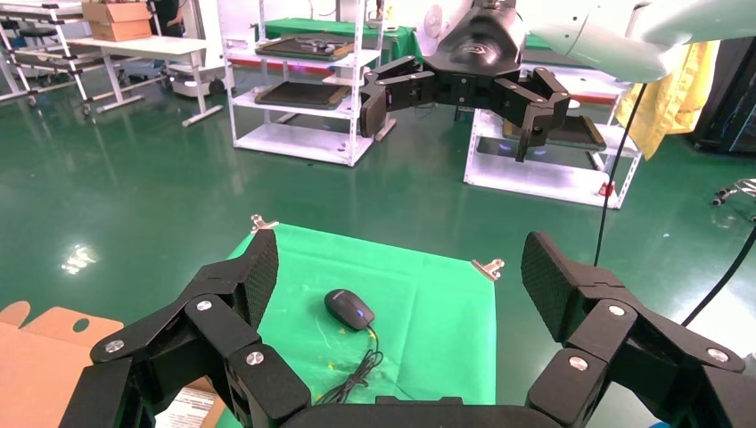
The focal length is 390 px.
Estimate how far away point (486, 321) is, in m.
0.737
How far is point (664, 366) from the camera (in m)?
0.095
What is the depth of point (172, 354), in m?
0.097
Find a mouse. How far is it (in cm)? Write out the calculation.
Position in the image: (348, 308)
Edge pixels: (330, 291), (366, 327)
Size in pixels = √((366 − 330)² + (327 − 291)²) = 51 px
Actual size ≈ 9.2 cm
Depth = focal length × actual size / size in pixels = 390 × 9.2 / 51 = 70.4 cm
